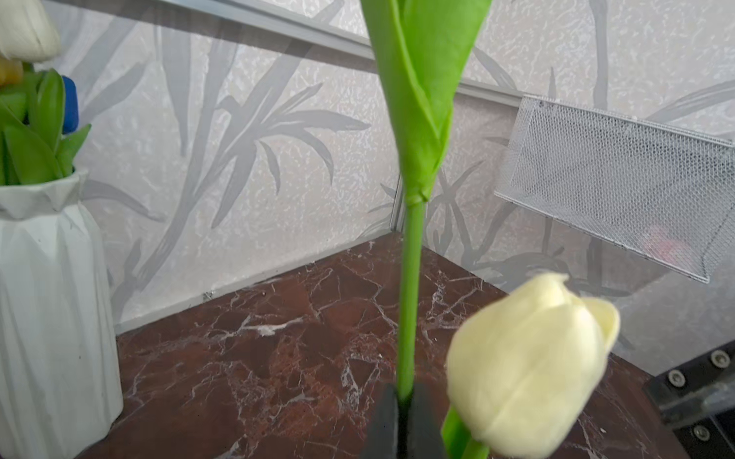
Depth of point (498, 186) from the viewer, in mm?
roughly 617 millimetres

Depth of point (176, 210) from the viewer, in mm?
roughly 498 millimetres

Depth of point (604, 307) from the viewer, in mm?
roughly 76 millimetres

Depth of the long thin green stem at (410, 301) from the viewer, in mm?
roughly 84 millimetres

